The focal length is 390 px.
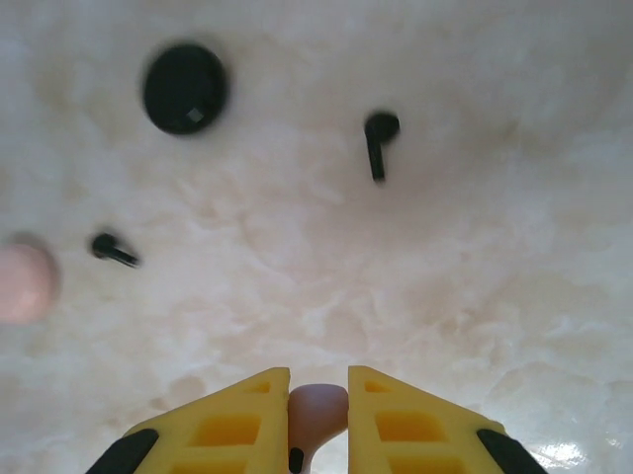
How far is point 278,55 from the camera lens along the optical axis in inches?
7.96

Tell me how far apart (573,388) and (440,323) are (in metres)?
0.060

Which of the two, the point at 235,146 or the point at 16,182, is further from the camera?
the point at 16,182

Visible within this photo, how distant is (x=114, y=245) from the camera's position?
227 millimetres

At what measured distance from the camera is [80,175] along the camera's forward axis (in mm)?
241

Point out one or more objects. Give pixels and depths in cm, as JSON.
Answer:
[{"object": "small pinkish earbud", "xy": [319, 407], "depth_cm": 8.9}, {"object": "pale marbled tabletop", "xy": [445, 276], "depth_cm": 17.9}, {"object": "round black disc", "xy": [185, 88], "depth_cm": 19.6}]

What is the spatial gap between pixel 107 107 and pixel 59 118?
0.038 metres

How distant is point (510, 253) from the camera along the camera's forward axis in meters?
0.171

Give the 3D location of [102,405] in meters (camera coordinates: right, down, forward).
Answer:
(-0.132, 0.101, 0.237)

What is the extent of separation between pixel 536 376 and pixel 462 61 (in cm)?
14.5

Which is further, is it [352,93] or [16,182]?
[16,182]

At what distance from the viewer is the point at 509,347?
0.171 m

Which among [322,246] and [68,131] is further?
[68,131]

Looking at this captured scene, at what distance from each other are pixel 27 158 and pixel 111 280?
105 mm

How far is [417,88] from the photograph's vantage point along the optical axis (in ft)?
0.598

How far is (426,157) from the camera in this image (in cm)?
18.1

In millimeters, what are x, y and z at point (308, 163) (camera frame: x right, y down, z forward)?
(-4, -40, 198)

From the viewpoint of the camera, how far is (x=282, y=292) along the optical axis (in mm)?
202
